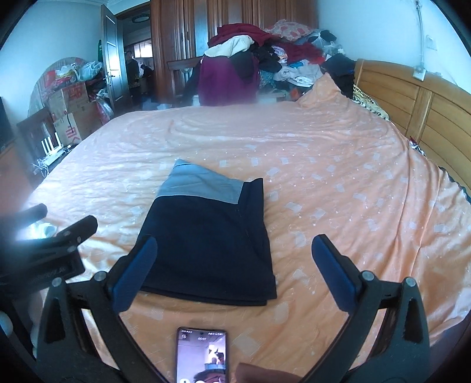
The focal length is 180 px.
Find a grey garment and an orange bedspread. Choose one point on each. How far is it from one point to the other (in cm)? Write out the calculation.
Grey garment: at (188, 178), depth ~ 44.3 cm
Orange bedspread: at (341, 173), depth ~ 48.7 cm
Gap across the image ~ 44.3 cm
Depth gap = 48.7 - 44.3 = 4.4 cm
Straight-line distance = sqrt(gap across the image**2 + depth gap**2) = sqrt(44.3**2 + 4.4**2) = 44.5 cm
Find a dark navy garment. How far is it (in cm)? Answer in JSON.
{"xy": [205, 218], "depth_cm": 34.5}
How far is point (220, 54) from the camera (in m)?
1.155
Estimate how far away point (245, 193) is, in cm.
41.4
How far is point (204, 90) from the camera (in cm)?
137.3
